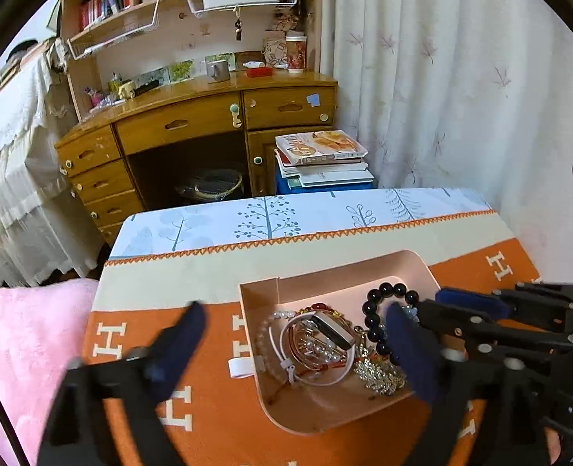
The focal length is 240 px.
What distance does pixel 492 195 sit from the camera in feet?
1.17

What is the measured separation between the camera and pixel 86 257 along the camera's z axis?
0.94 meters

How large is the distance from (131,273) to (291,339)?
0.717ft

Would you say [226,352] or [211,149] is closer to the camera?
[226,352]

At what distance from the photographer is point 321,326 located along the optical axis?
0.19 m

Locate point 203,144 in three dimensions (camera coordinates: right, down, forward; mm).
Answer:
(-425, -451, 1125)

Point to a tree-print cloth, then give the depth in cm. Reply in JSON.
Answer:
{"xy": [278, 213], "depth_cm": 33.5}

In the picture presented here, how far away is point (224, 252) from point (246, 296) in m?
0.09

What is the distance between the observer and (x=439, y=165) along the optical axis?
46.2 centimetres

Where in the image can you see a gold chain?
(376,370)

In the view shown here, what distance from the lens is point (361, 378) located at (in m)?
0.17

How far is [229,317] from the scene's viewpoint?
0.742 ft

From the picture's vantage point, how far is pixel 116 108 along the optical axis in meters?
0.75

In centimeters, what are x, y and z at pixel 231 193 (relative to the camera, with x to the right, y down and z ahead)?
(-25.7, -18.6, 109.7)

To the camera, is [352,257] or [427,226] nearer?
[352,257]

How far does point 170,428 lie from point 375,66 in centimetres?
87.9

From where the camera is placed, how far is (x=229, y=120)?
0.78 m

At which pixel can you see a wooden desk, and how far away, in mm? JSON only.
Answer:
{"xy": [200, 123], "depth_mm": 764}

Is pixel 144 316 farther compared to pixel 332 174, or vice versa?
pixel 332 174

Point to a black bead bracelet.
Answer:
[384, 292]

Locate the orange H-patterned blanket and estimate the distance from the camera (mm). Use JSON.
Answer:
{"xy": [216, 437], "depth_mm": 142}

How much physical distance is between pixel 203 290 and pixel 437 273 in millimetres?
277

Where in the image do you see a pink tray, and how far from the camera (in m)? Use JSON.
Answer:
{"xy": [306, 417], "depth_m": 0.154}
